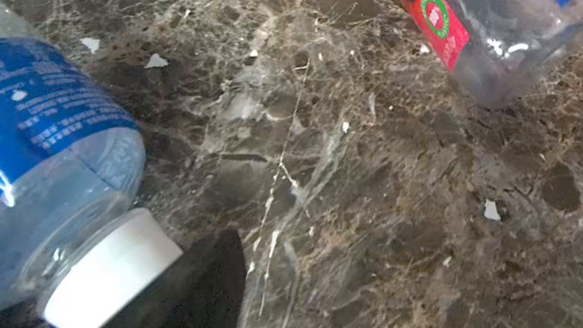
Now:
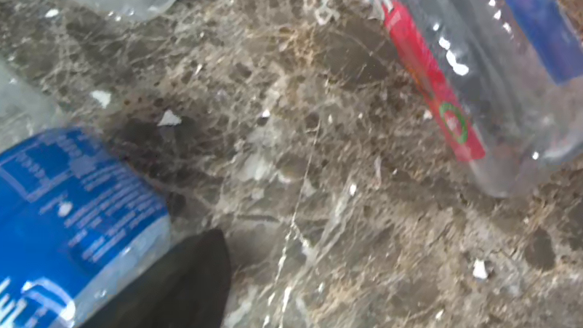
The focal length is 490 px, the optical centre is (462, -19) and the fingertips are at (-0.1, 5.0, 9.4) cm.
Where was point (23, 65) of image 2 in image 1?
[19, 15]
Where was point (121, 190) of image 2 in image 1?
[85, 93]
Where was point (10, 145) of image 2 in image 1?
out of view
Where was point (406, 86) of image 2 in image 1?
[399, 22]
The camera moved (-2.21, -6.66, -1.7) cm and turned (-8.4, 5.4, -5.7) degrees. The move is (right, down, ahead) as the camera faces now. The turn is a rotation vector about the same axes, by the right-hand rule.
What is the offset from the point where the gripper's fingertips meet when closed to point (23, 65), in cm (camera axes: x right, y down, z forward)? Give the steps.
Same point in image 1: (19, 15)
Lens distortion: small
Corrected for the turn = (19, 15) rotated by (8.4, -5.4, 5.7) degrees = (-75, -109)
Disparity in y = -109 - 65 = -174 px
Pixels from centre = -109 - (-19) = -90 px
Depth = (focal length * move down - pixels from centre * move ahead) / disparity = (490 * (-6.66) - (-90) * (-1.7)) / (-174) = (-3263.4 - 153) / (-174) = -3416.4 / (-174) = 19.6 cm
Right of the camera: about -17.6 cm
Down from the camera: about 3.1 cm
Offset = (right, down, depth) - fingertips = (-17.6, 3.1, 19.6) - (-0.1, 5.0, 9.4) = (-17.5, -1.9, 10.2) cm
Between the fingers? no
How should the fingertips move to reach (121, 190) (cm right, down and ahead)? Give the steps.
Same point in image 1: (85, 93)
Lens distortion: small
Corrected for the turn = (85, 93) rotated by (8.4, -5.4, 5.7) degrees = (7, -17)
Disparity in y = -17 - 190 = -207 px
Pixels from centre = -17 - (-19) = 2 px
Depth = (focal length * move down - pixels from centre * move ahead) / disparity = (490 * (-6.66) - 2 * (-1.7)) / (-207) = (-3263.4 - (-3.4)) / (-207) = -3260 / (-207) = 15.7 cm
Right of the camera: about -11.0 cm
Down from the camera: about 6.2 cm
Offset = (right, down, depth) - fingertips = (-11.0, 6.2, 15.7) - (-0.1, 5.0, 9.4) = (-10.9, 1.2, 6.3) cm
Between the fingers? no
